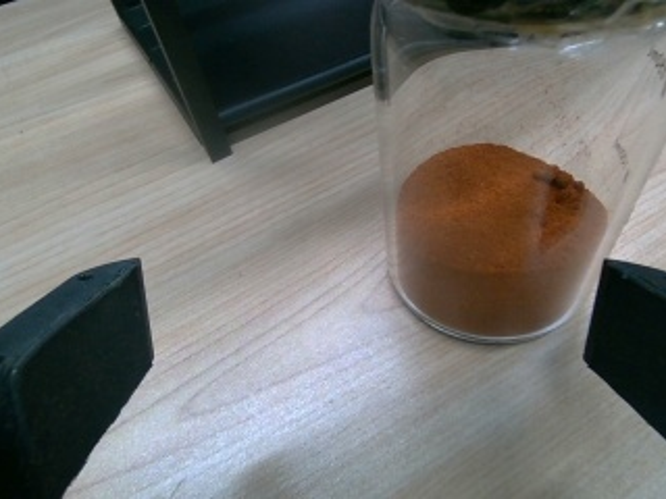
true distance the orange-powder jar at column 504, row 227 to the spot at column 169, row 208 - 5.5 in
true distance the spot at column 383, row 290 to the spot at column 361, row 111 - 4.3 in
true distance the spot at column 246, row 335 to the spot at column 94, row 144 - 6.2 in
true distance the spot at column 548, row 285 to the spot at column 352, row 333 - 2.3 in
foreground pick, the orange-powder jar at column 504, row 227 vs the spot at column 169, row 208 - the orange-powder jar at column 504, row 227
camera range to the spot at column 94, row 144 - 9.2 in
